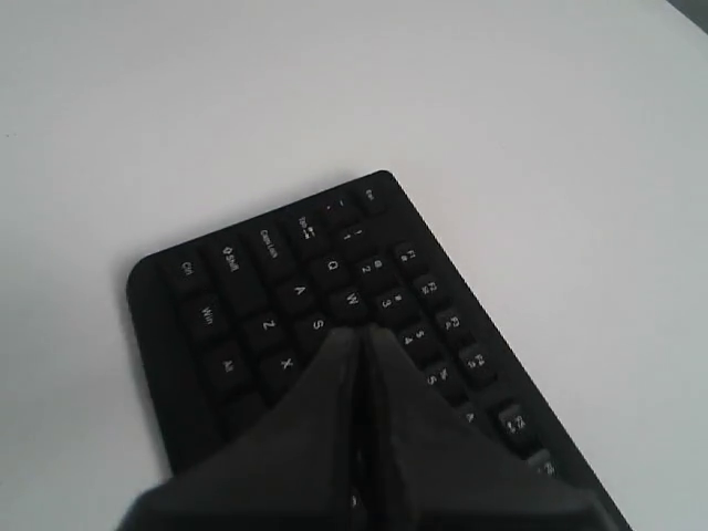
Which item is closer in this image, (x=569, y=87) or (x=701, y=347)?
(x=701, y=347)

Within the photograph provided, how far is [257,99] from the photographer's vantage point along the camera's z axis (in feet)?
1.056

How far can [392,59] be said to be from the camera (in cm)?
35.5

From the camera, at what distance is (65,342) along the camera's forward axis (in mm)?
235

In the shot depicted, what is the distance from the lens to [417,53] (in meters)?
0.362

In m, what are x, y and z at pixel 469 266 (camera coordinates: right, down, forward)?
(0.061, 0.012, 0.284)

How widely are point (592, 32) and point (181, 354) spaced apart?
0.358 metres

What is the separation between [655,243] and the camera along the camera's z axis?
30.7 cm

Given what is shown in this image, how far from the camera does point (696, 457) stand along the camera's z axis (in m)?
0.248

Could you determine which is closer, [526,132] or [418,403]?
[418,403]

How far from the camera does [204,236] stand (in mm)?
255

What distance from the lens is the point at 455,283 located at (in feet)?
0.829

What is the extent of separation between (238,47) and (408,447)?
32.0 cm

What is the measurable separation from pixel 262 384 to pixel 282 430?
151 mm

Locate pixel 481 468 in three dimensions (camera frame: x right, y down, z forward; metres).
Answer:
(0.015, 0.026, 0.063)

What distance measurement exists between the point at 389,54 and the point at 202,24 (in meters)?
0.120

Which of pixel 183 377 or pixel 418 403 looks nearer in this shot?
pixel 418 403

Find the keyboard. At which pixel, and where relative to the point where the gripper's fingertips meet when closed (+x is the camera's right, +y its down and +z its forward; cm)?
(238, 304), offset (-5.1, -0.7, 11.4)
